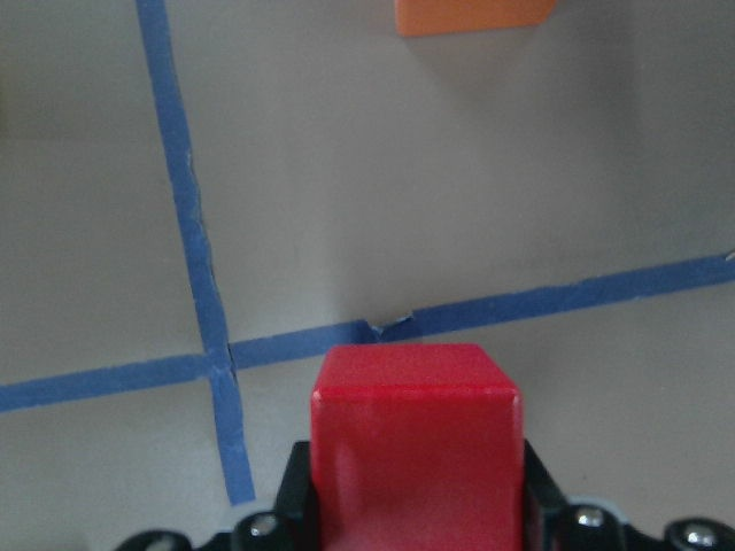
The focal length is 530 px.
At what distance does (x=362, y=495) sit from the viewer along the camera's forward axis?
13.1cm

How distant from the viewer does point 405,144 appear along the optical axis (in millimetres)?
182

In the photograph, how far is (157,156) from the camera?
18.6 cm

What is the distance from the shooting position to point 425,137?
182 millimetres

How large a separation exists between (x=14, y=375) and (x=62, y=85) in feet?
0.348

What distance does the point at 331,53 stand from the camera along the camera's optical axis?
18.1 cm

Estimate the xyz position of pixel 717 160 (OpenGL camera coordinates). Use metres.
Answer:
(0.116, 0.039, -0.177)

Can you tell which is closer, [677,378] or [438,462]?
[438,462]

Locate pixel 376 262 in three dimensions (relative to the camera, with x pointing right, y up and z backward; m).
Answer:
(0.002, 0.005, -0.185)

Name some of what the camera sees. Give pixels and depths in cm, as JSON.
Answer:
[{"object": "red block", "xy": [414, 442], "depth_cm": 12.9}]

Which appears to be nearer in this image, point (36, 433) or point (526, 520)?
point (526, 520)

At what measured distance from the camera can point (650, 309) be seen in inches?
7.13

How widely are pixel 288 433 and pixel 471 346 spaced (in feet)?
0.240

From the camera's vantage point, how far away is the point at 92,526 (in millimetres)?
196

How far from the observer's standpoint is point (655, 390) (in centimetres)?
18.3

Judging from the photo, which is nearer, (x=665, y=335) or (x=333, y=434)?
(x=333, y=434)

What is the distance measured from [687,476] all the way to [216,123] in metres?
0.204
